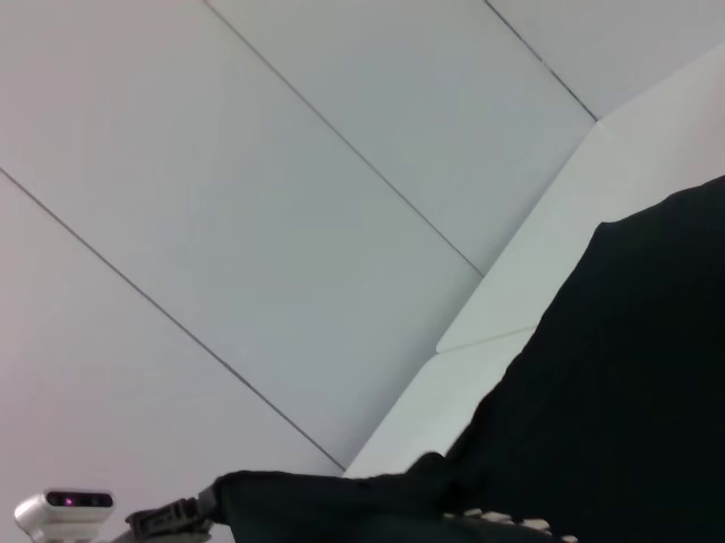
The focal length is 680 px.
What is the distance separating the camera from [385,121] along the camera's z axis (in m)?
1.122

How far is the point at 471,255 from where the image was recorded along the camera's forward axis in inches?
45.18

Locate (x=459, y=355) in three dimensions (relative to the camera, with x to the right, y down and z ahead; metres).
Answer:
(0.124, 0.112, 0.942)

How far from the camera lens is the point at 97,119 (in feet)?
3.143

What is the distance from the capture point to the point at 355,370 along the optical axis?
1051 millimetres

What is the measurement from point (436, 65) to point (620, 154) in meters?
0.344

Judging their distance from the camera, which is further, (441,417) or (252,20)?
(252,20)

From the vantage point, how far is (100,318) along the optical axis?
92.1cm

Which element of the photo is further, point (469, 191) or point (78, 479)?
point (469, 191)

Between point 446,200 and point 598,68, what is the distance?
352 mm

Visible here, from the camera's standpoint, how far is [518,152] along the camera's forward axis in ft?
3.952

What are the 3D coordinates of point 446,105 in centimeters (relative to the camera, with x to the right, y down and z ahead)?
(13.2, -28.6, 116.6)

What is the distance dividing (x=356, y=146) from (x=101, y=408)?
21.24 inches

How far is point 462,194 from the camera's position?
115.6 cm

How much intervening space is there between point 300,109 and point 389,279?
0.988ft

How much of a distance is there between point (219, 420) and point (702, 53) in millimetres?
914

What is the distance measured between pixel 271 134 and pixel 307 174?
82mm

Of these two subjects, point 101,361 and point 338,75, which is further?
point 338,75

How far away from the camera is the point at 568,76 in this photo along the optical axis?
4.029 ft

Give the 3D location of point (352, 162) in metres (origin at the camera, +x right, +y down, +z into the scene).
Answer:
(-0.026, -0.178, 1.091)

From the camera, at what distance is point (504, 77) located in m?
1.214
